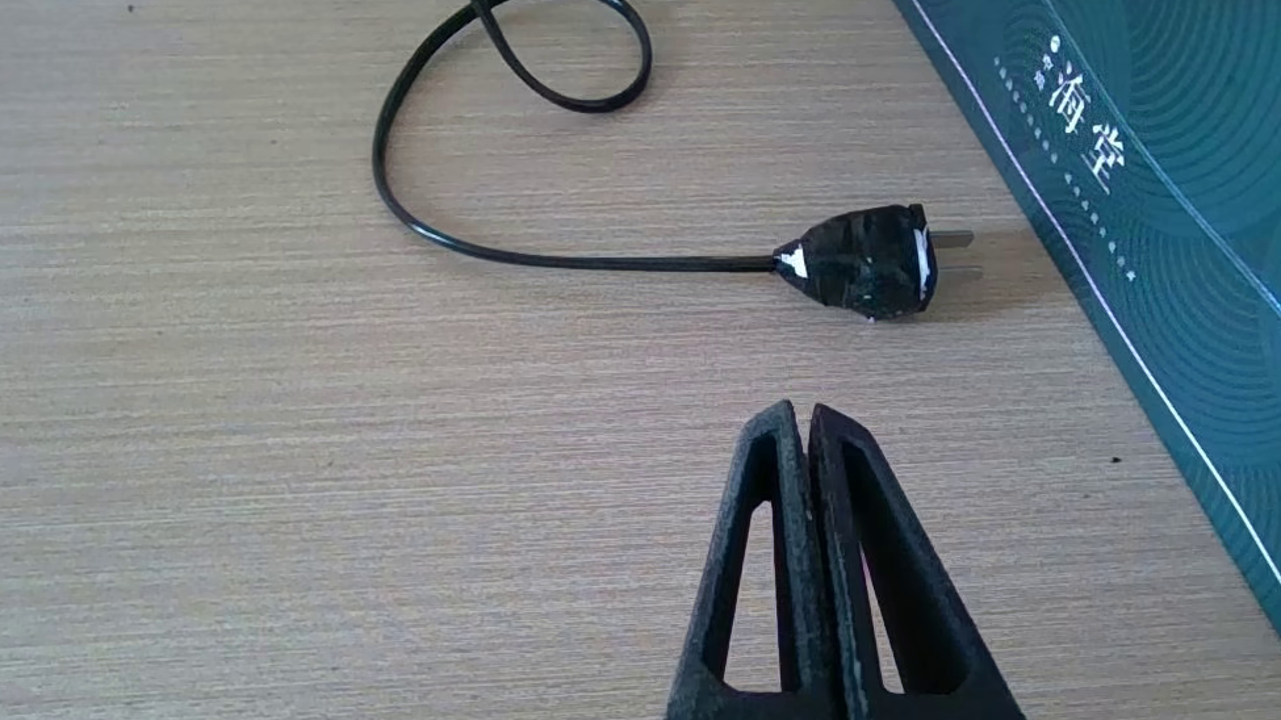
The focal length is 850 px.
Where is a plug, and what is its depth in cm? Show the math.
Position in the image: (861, 263)
Edges: (866, 210), (886, 318)
Apparent size = sqrt((886 - 866)**2 + (318 - 210)**2) = 110 px
True size ~ 2.9 cm
Depth = focal length * true size / apparent size = 850 * 2.9 / 110 = 22.4 cm
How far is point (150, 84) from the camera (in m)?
0.268
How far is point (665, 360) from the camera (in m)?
0.235
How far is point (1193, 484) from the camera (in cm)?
22.9
